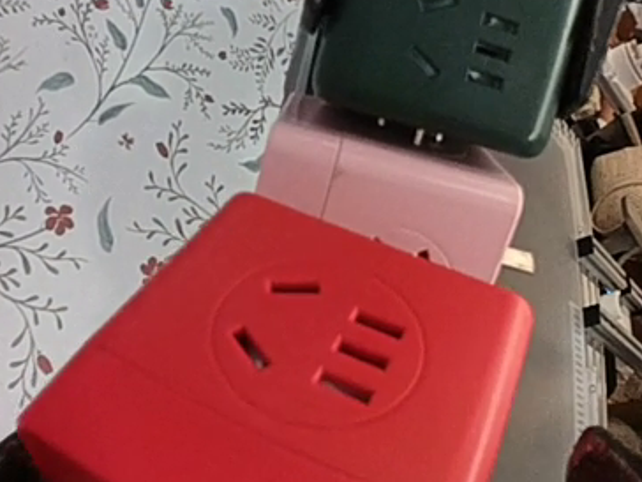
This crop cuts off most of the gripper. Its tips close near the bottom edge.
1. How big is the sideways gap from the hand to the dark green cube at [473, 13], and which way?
About 3.5 centimetres to the right, I think.
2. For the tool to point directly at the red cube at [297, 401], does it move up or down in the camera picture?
Needs to go up.
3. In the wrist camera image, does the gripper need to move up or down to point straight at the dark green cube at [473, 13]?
Up, in its own frame.
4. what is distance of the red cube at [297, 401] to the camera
Somewhere near 7.4 centimetres.
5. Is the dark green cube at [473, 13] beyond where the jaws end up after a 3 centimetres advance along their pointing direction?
Yes.
